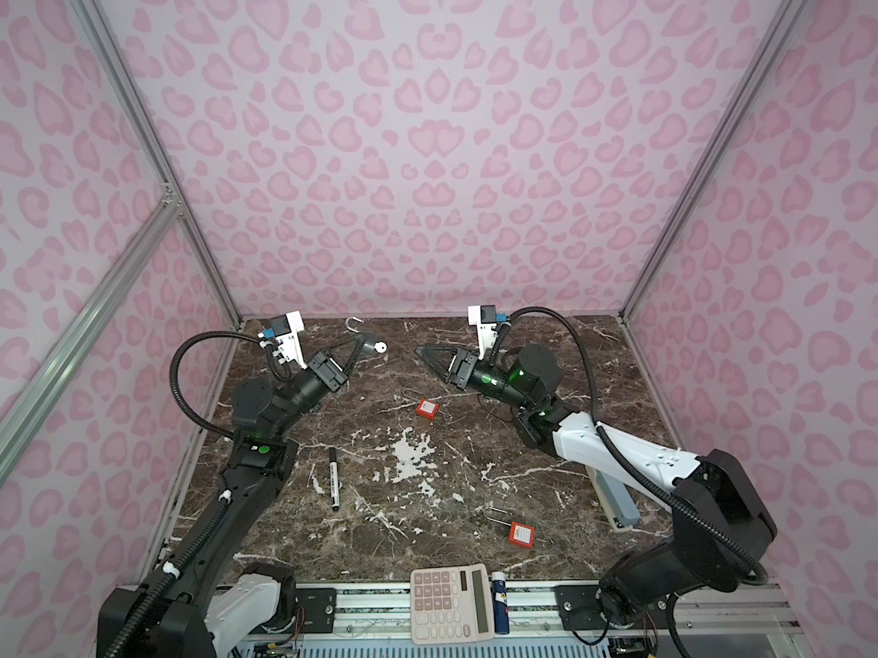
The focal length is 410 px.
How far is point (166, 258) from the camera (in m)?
0.949
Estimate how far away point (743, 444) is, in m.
0.854
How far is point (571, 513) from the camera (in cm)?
86.2
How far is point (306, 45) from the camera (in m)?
0.764
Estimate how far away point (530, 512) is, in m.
0.862
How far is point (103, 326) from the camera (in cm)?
70.9
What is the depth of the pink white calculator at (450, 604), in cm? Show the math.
Edges: (409, 608), (491, 601)
Real size ≈ 14.7 cm
Apparent size = √((491 - 409)² + (608 - 601)²) = 82 px
Depth = focal length · real size / apparent size = 410 · 14.7 / 82 = 73.5 cm
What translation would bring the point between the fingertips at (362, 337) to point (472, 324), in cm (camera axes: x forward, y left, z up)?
0.5, -18.3, 2.2
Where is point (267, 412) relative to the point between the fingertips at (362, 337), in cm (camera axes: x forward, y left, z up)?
-13.6, 10.9, -10.3
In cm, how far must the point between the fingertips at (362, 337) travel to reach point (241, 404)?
21.9
